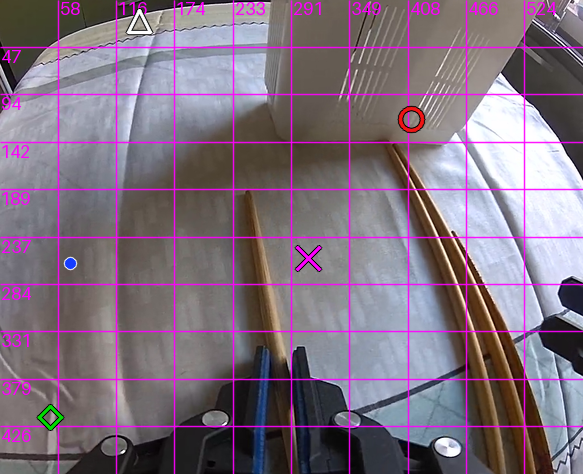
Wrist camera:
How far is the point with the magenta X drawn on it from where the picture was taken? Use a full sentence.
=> Seen from the camera, the point with the magenta X drawn on it lies at a depth of 5.9 inches.
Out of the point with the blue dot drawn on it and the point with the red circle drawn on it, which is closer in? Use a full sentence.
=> Weighing the point with the blue dot drawn on it against the point with the red circle drawn on it for camera distance, the nearer is the point with the blue dot drawn on it.
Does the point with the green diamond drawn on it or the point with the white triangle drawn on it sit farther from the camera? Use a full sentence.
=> Of the pair the point with the green diamond drawn on it and the point with the white triangle drawn on it, the one farther out is the point with the white triangle drawn on it.
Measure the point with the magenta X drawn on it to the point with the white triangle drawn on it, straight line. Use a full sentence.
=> Taking depth into account, the point with the magenta X drawn on it and the point with the white triangle drawn on it are 13.5 inches apart.
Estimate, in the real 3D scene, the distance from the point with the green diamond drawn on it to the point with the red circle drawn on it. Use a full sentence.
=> The direct distance between the point with the green diamond drawn on it and the point with the red circle drawn on it works out to 9.8 inches.
